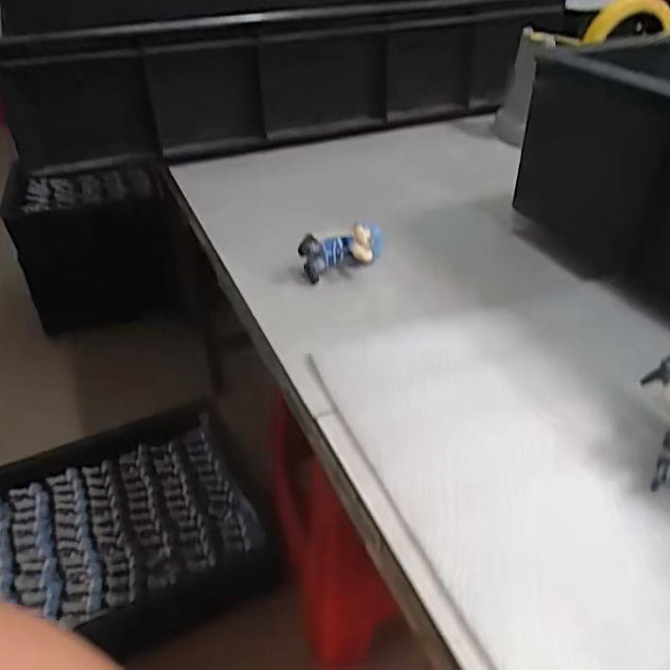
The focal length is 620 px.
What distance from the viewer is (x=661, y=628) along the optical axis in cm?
22.2

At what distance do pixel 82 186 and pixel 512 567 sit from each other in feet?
5.633

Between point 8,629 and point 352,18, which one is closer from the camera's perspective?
point 8,629

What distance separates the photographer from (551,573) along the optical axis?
24.2cm

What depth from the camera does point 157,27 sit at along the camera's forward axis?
0.561 metres

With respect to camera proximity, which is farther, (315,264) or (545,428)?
(315,264)

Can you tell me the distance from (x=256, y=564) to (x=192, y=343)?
795mm

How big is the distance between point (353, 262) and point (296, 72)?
298 millimetres

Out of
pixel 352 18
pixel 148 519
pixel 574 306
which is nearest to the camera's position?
pixel 574 306

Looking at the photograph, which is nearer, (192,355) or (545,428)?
(545,428)

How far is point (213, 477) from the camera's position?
1.145 metres

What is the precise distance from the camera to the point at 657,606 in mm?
229

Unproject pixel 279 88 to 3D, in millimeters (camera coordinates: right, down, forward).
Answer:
(-59, -264, 660)

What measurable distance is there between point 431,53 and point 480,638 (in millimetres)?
586

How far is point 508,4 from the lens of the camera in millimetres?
649

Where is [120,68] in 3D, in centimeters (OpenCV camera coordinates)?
(-18.5, -23.0, 53.2)

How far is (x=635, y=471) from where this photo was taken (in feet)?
0.926

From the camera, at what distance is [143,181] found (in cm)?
141.6

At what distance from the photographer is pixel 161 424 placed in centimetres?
132.8

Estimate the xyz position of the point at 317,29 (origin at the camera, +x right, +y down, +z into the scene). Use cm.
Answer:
(-1.7, -30.0, 60.8)

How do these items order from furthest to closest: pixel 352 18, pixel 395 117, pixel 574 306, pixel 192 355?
pixel 192 355 > pixel 395 117 > pixel 352 18 > pixel 574 306

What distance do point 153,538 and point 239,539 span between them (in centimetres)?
14.9

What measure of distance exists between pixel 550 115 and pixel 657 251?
0.418ft
